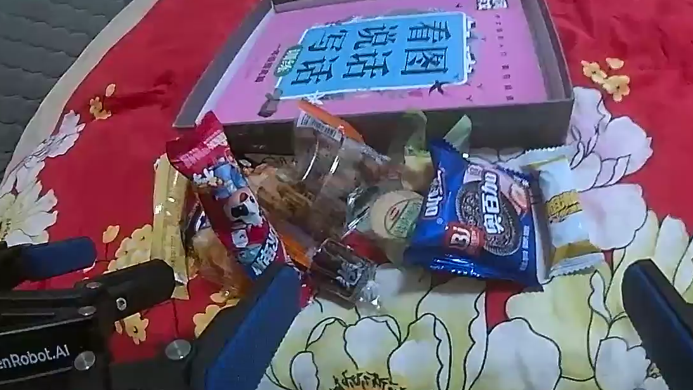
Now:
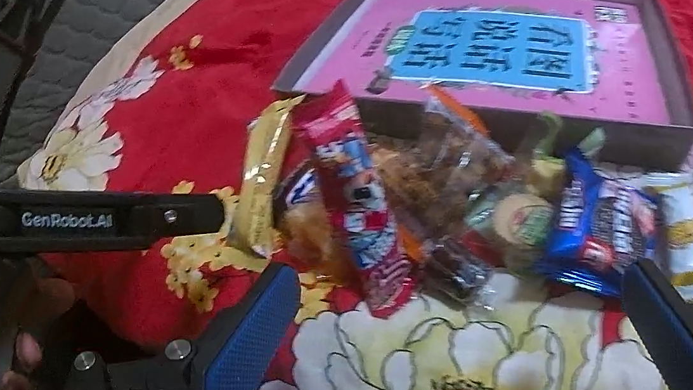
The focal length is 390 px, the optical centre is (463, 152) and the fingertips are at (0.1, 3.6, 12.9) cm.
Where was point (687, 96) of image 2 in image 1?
[562, 71]
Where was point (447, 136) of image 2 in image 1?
[316, 147]
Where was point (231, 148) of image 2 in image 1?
[146, 188]
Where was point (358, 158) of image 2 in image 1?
[230, 180]
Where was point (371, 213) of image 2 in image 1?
[251, 228]
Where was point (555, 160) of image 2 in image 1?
[425, 154]
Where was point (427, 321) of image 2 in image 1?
[322, 322]
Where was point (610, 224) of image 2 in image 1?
[477, 208]
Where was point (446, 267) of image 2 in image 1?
[327, 269]
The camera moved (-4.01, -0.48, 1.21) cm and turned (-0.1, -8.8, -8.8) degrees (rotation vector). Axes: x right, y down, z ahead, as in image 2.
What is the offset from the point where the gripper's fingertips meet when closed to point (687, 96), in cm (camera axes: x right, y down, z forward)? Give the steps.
Match in image 1: (562, 71)
Lens distortion: too large to triangulate
Depth by eye ≈ 24.0 cm
Right of the camera ≈ 15.8 cm
Down from the camera ≈ -3.9 cm
Offset = (right, down, depth) − fingertips = (15.8, -3.9, 24.0) − (0.1, 3.6, 12.9) = (15.7, -7.5, 11.1) cm
If I closed now, would that point be between the fingertips? no
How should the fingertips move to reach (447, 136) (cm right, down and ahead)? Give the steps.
Match in image 1: (316, 147)
Lens distortion: too large to triangulate
Depth by eye ≈ 21.2 cm
Right of the camera = (x − centre x) × depth / focal length = (447 − 463) × 21.2 / 390 = -0.9 cm
Down from the camera = (y − centre y) × depth / focal length = (136 − 152) × 21.2 / 390 = -0.9 cm
Offset = (right, down, depth) − fingertips = (-0.9, -0.9, 21.2) − (0.1, 3.6, 12.9) = (-1.0, -4.5, 8.3) cm
If I closed now, would that point be between the fingertips? no
